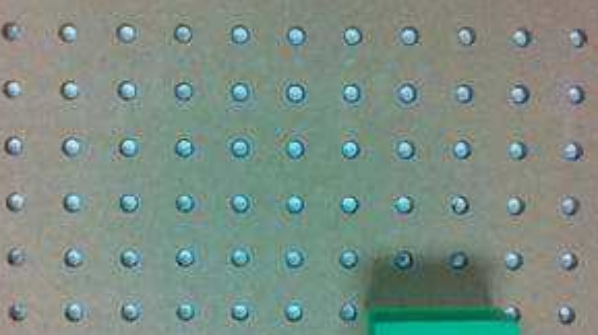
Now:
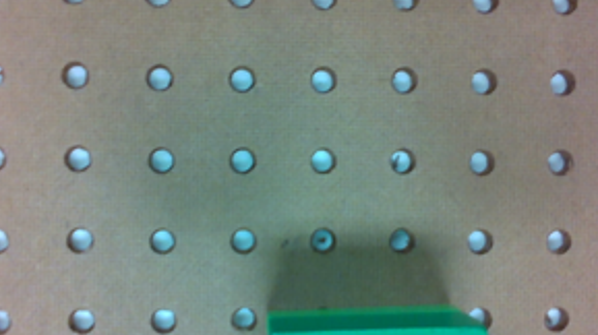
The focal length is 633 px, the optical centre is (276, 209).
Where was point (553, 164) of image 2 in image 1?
[566, 207]
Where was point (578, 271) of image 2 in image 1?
[582, 282]
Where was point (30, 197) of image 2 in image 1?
[207, 229]
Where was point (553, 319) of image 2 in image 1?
[564, 315]
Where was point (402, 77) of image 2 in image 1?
[460, 147]
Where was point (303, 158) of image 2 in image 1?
[391, 203]
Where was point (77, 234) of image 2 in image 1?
[237, 254]
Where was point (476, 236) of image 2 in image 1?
[511, 257]
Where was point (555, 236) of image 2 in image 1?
[567, 257]
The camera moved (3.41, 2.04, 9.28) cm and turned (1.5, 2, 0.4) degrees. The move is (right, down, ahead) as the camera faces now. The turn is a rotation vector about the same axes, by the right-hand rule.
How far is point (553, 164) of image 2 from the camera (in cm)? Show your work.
Match in image 1: (566, 207)
Lens distortion: small
Without the rotation = (566, 207) rotated by (-1.5, -2, -0.4) degrees = (540, 222)
Shift in y = 222 − 164 = 58 px
Pixels from centre = 222 − 209 = 13 px
Depth = (focal length × move down − pixels from centre × move ahead) ÷ shift = (633 × 2.04 − 13 × 9.28) ÷ 58 = (1291.32 − 120.64) ÷ 58 = 1170.68 ÷ 58 = 20.2 cm
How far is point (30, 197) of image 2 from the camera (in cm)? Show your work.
Match in image 1: (207, 229)
Lens distortion: small
Without the rotation = (207, 229) rotated by (-1.5, -2, -0.4) degrees = (185, 246)
Shift in x = 185 − 30 = 155 px
Pixels from centre = 185 − 276 = -91 px
Depth = (focal length × move right − pixels from centre × move ahead) ÷ shift = (633 × 3.41 − (-91) × 9.28) ÷ 155 = (2158.53 − (-844.48)) ÷ 155 = 3003.01 ÷ 155 = 19.4 cm
